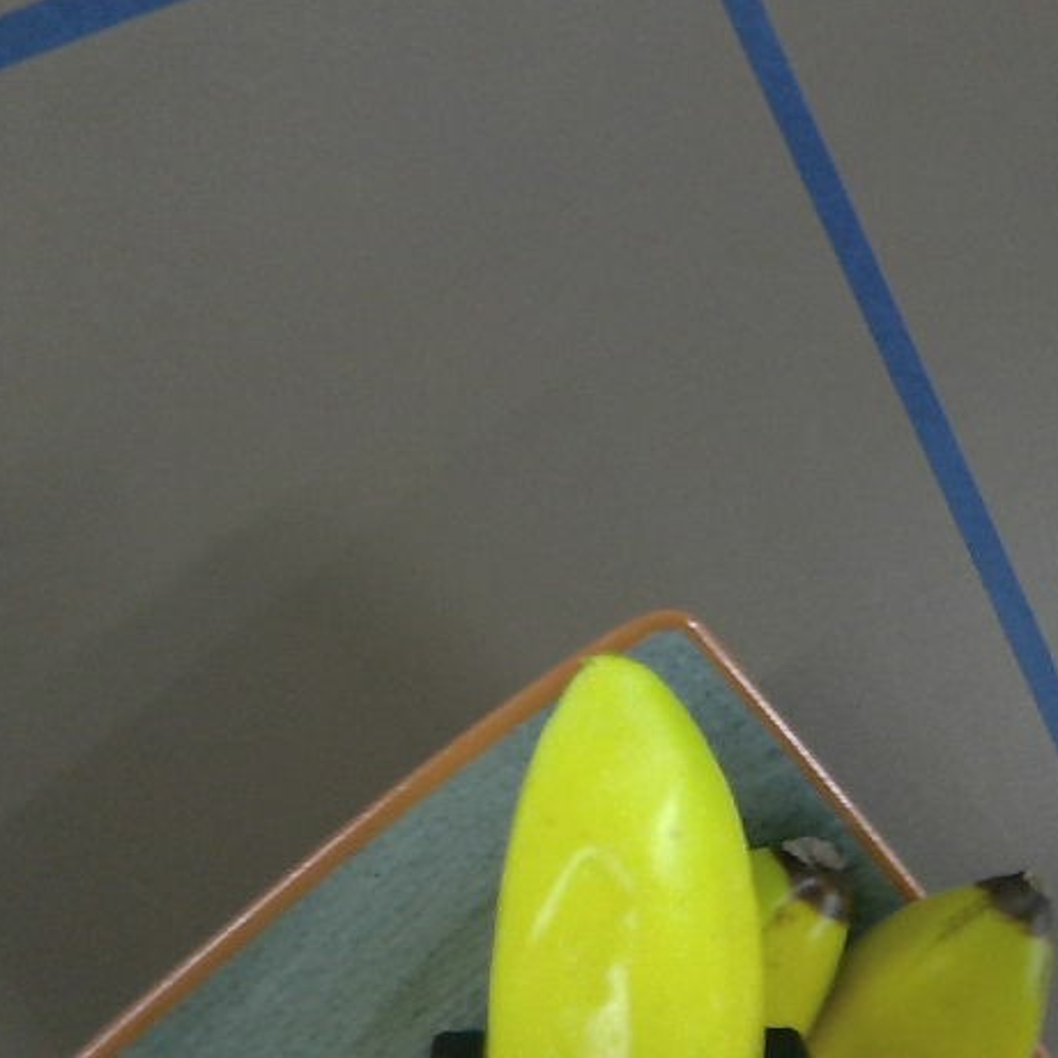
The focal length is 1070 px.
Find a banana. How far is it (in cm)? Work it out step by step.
Position in the image: (624, 921)
Edges: (507, 856), (746, 856)
Size in the image = 746 − 507 = 239 px
Real size ≈ 3.5 cm
Depth = focal length × real size ÷ size in the image = 1070 × 3.5 ÷ 239 = 15.7 cm
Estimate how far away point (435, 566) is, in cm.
25.2
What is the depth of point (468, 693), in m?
0.254
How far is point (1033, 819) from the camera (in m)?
0.293
